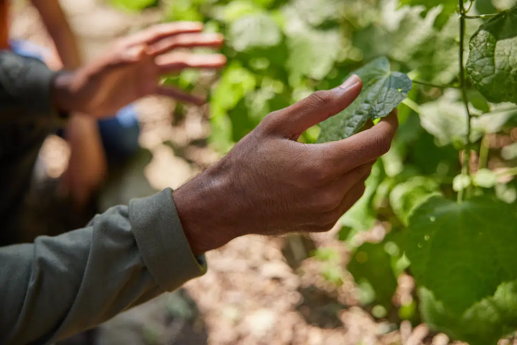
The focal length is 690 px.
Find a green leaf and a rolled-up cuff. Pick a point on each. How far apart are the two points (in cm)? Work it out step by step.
Green leaf: at (368, 100), depth ≈ 56.2 cm
Rolled-up cuff: at (164, 241), depth ≈ 56.8 cm
Offset across the image ≈ 20.2 cm
Depth offset = 56.8 − 56.2 = 0.6 cm
Total distance = √(offset across the image² + depth offset²) = √(20.2² + 0.6²) = 20.2 cm
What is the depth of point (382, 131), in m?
0.53
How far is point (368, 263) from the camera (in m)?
0.77
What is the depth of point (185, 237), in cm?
56.7
